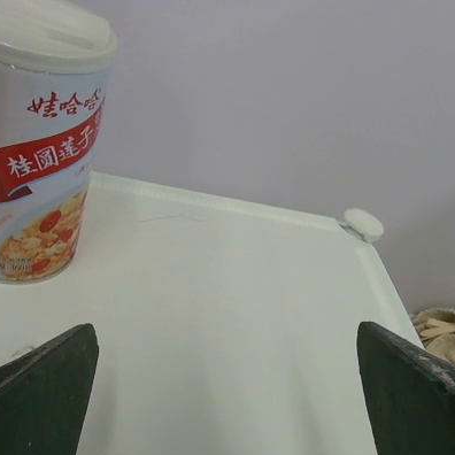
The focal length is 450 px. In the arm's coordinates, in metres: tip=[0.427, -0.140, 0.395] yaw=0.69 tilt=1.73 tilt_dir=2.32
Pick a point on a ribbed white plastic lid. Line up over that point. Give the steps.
Ribbed white plastic lid: pixel (37, 35)
Going straight down, the gripper lands at: (172, 443)
Offset right in the picture ≈ -0.089 m
Offset up in the picture ≈ 0.080 m
Picture right, in the arm's axes = (cos(yaw), sin(yaw)) = (cos(0.69), sin(0.69)) = (0.771, 0.637)
Picture up, in the arm's axes = (-sin(yaw), cos(yaw)) = (-0.637, 0.771)
Move = offset right * picture right + offset up * picture up = -0.089 * (0.771, 0.637) + 0.080 * (-0.637, 0.771) = (-0.120, 0.005) m
Target = tip + move = (0.427, -0.140) + (-0.120, 0.005) = (0.307, -0.135) m
Length of the move = sqrt((-0.120)^2 + 0.005^2) = 0.120 m
Lined up before moving (within 0.02 m)? 0.120 >= 0.02, so no
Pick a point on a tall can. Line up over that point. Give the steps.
Tall can: pixel (20, 66)
Going straight down, the gripper lands at: (172, 443)
Offset right in the picture ≈ -0.089 m
Offset up in the picture ≈ 0.066 m
Picture right, in the arm's axes = (cos(yaw), sin(yaw)) = (cos(0.69), sin(0.69)) = (0.771, 0.637)
Picture up, in the arm's axes = (-sin(yaw), cos(yaw)) = (-0.637, 0.771)
Move = offset right * picture right + offset up * picture up = -0.089 * (0.771, 0.637) + 0.066 * (-0.637, 0.771) = (-0.111, -0.006) m
Target = tip + move = (0.427, -0.140) + (-0.111, -0.006) = (0.316, -0.146) m
Length of the move = sqrt((-0.111)^2 + (-0.006)^2) = 0.111 m
Lined up before moving (within 0.02 m)? 0.111 >= 0.02, so no
